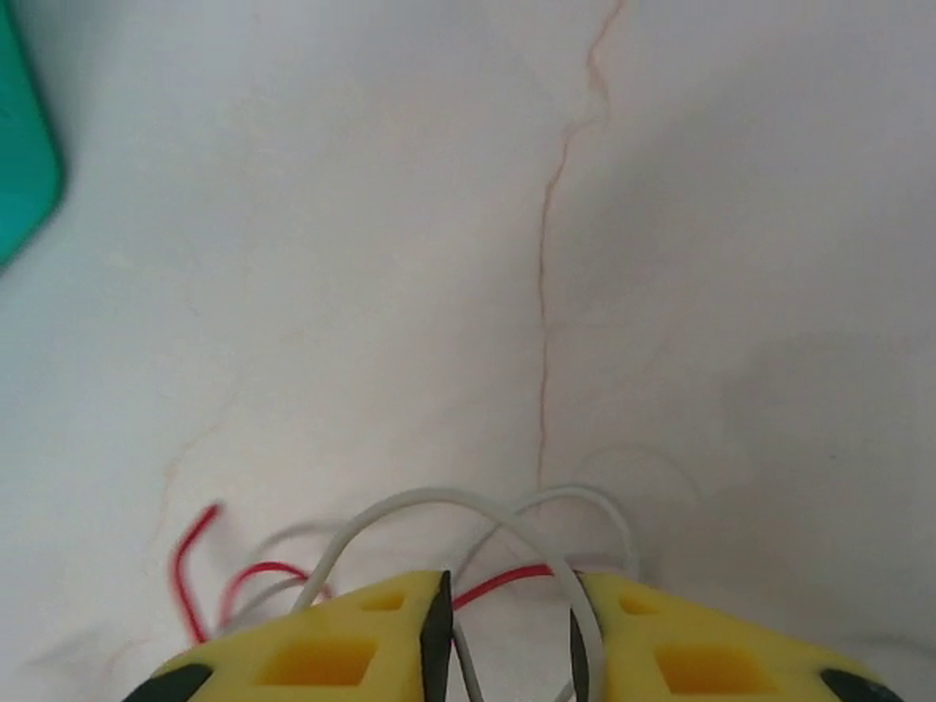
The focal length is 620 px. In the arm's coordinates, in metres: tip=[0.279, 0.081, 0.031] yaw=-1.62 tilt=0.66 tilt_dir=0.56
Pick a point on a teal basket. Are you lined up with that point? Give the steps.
Teal basket: pixel (29, 165)
Going straight down, the gripper lands at: (559, 571)
Gap right in the image ≈ -0.150 m
Gap up in the image ≈ 0.097 m
Image right, in the arm's axes = (cos(yaw), sin(yaw)) = (cos(-1.62), sin(-1.62)) = (-0.049, -0.999)
Image up, in the arm's axes = (-sin(yaw), cos(yaw)) = (0.999, -0.049)
Move = gap right · image right + gap up · image up = -0.150 · (-0.049, -0.999) + 0.097 · (0.999, -0.049) = (0.104, 0.145) m
Target = tip + move = (0.279, 0.081) + (0.104, 0.145) = (0.383, 0.226) m
Length of the move = √(0.104² + 0.145²) = 0.178 m
Lined up (within 0.02 m)? 0.178 ≥ 0.02, so no
